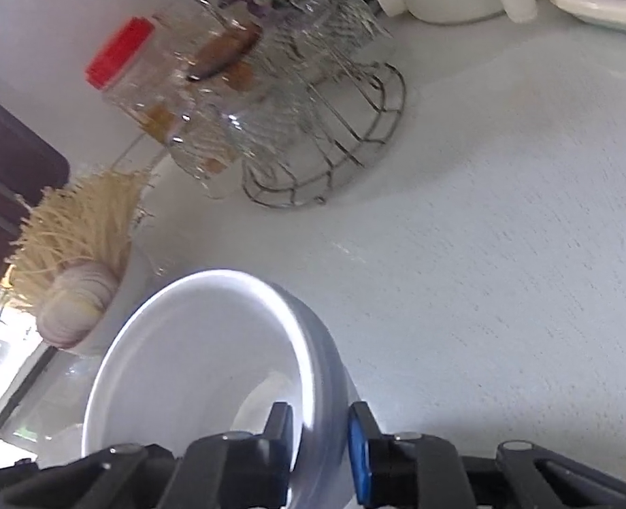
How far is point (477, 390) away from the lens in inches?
9.15

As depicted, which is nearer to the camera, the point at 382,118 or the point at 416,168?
the point at 416,168

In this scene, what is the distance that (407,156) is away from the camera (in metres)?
0.353

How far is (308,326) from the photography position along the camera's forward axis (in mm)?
146

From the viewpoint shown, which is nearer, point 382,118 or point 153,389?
point 153,389

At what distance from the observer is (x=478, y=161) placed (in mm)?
311

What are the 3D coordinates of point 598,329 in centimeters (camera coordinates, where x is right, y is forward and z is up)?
(13.5, 21.0, -3.3)

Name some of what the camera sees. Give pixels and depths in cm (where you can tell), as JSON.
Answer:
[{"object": "wire rack", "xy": [335, 145]}, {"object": "white bowl", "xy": [199, 377], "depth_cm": 19.5}, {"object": "onion bowl", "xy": [84, 302], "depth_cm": 36.2}, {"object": "red-capped jar", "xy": [131, 71], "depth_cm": 47.0}]

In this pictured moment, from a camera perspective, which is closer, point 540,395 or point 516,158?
point 540,395

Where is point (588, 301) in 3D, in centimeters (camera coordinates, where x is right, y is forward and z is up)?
(13.5, 22.0, -2.1)

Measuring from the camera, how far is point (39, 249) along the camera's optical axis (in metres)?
0.409

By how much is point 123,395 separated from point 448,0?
0.390m

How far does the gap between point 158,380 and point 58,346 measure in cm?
24.3

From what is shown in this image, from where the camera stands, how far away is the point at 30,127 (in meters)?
0.534

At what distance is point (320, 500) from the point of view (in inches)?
4.93

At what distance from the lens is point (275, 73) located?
33.1cm

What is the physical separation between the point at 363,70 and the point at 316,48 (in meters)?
0.084

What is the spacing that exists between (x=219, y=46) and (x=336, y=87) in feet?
0.498
